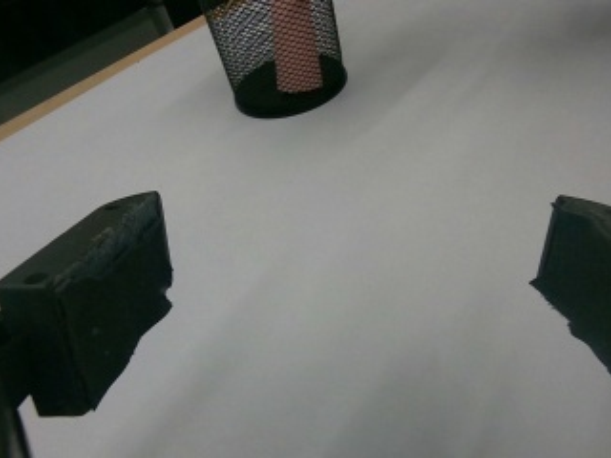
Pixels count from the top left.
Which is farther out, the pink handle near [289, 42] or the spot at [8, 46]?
My answer is the spot at [8, 46].
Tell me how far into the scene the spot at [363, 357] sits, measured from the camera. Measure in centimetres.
Roughly 14.6cm.
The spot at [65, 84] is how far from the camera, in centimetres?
154.9cm from the camera.
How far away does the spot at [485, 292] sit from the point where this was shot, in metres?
I'd estimate 0.153m.
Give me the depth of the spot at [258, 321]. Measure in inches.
It's roughly 6.6in from the lens.
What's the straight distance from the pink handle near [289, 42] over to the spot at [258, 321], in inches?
I get 7.0in.
